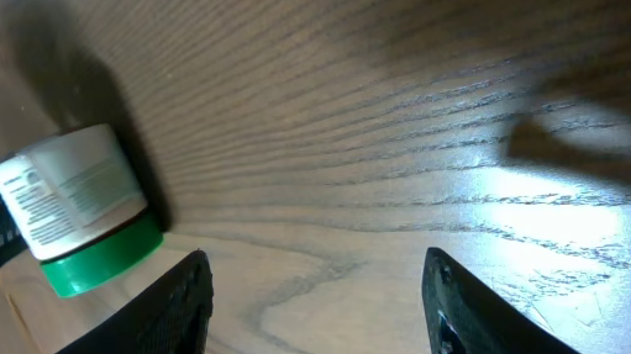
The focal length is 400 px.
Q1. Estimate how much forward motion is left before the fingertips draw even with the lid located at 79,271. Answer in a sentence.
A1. Along where the gripper points, the separation between its tips and the lid located at 79,271 is 9.8 cm.

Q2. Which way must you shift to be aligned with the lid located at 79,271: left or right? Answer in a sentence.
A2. To reach the lid located at 79,271, the hand has to go left.

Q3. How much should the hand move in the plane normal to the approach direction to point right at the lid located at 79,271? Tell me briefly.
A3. Move 12.9 cm to the left and 8.9 cm down.

